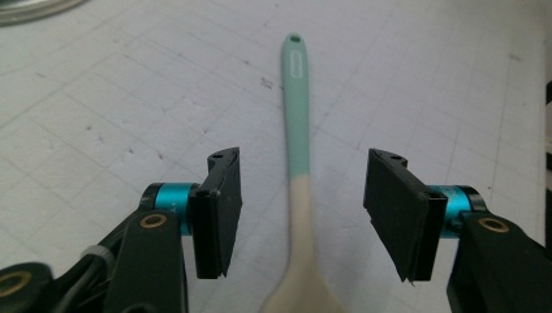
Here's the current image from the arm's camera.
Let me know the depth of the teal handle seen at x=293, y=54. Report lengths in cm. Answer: ~17.6 centimetres
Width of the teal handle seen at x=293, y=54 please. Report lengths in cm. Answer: ~1.3 centimetres
